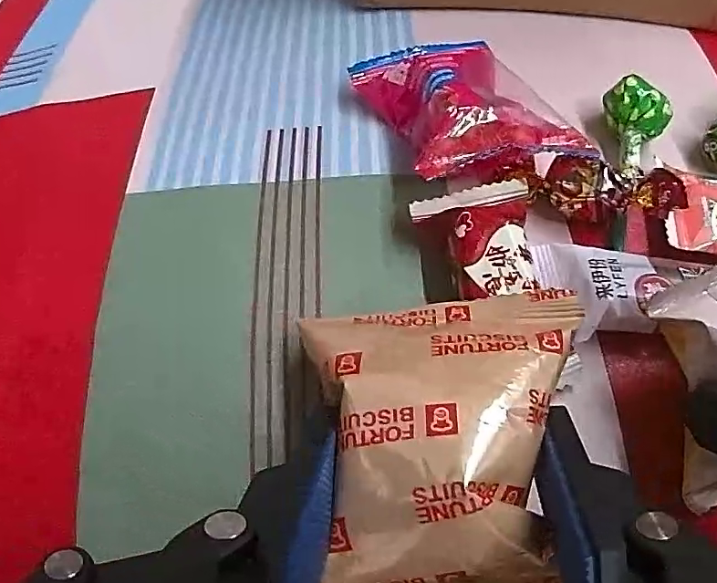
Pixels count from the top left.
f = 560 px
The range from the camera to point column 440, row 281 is one hundred sixty millimetres.
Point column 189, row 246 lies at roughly one hundred sixty-nine millimetres from the camera.
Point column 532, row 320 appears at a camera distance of one hundred fourteen millimetres.
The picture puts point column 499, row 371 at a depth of one hundred six millimetres.
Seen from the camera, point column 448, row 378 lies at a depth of one hundred five millimetres.
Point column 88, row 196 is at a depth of one hundred eighty-two millimetres.
